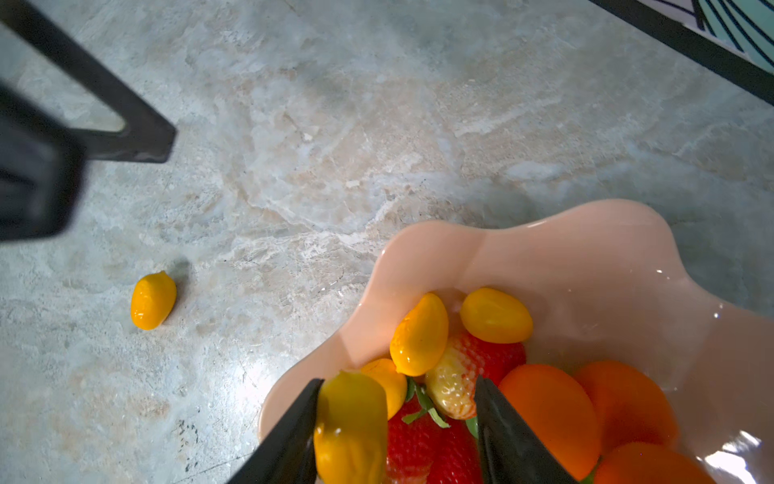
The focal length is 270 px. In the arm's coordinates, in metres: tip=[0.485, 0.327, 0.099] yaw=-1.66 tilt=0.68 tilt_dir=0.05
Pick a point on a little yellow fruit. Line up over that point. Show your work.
Little yellow fruit: at (154, 296)
Where the gripper would land: (395, 394)
Offset right in the picture ≈ -0.180 m
Offset up in the picture ≈ 0.030 m
Picture right, in the arm's axes = (cos(yaw), sin(yaw)) = (cos(-1.66), sin(-1.66)) = (-0.089, -0.996)
Picture up, in the arm's axes = (-sin(yaw), cos(yaw)) = (0.996, -0.089)
Move = offset right · picture right + offset up · picture up = -0.180 · (-0.089, -0.996) + 0.030 · (0.996, -0.089) = (0.046, 0.177) m
Target = tip + move = (0.485, 0.327) + (0.046, 0.177) = (0.531, 0.504) m
Length of the move = √(0.046² + 0.177²) = 0.183 m
Lined up before the move (within 0.02 m)? 0.183 ≥ 0.02, so no
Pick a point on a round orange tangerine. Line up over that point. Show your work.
Round orange tangerine: at (633, 409)
Where the gripper would land: (395, 394)
Offset right in the picture ≈ 0.101 m
Offset up in the picture ≈ -0.013 m
Picture right, in the arm's axes = (cos(yaw), sin(yaw)) = (cos(-1.66), sin(-1.66)) = (-0.089, -0.996)
Picture up, in the arm's axes = (-sin(yaw), cos(yaw)) = (0.996, -0.089)
Move = offset right · picture right + offset up · picture up = 0.101 · (-0.089, -0.996) + (-0.013) · (0.996, -0.089) = (-0.022, -0.099) m
Target = tip + move = (0.485, 0.327) + (-0.022, -0.099) = (0.463, 0.228) m
Length of the move = √((-0.022)² + (-0.099)²) = 0.101 m
Lined up before the move (within 0.02 m)? 0.101 ≥ 0.02, so no
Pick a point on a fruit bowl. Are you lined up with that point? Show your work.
Fruit bowl: at (592, 268)
Where the gripper would land: (395, 394)
Offset right in the picture ≈ 0.093 m
Offset up in the picture ≈ 0.045 m
Picture right, in the arm's axes = (cos(yaw), sin(yaw)) = (cos(-1.66), sin(-1.66)) = (-0.089, -0.996)
Picture up, in the arm's axes = (-sin(yaw), cos(yaw)) = (0.996, -0.089)
Move = offset right · picture right + offset up · picture up = 0.093 · (-0.089, -0.996) + 0.045 · (0.996, -0.089) = (0.037, -0.097) m
Target = tip + move = (0.485, 0.327) + (0.037, -0.097) = (0.522, 0.230) m
Length of the move = √(0.037² + (-0.097)²) = 0.104 m
Lined up (within 0.02 m)? 0.104 ≥ 0.02, so no
